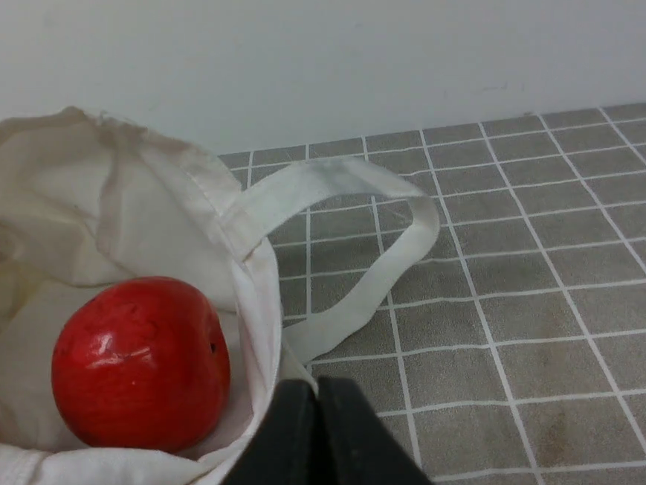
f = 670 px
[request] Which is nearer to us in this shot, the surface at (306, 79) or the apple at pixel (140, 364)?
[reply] apple at pixel (140, 364)
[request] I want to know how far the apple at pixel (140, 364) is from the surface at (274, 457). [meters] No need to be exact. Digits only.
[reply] 0.20
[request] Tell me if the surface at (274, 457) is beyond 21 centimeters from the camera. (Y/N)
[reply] N
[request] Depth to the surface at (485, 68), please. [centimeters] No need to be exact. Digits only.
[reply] 59
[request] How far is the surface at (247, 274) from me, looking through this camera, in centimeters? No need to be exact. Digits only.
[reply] 32
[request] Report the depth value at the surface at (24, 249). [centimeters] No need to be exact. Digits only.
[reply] 36
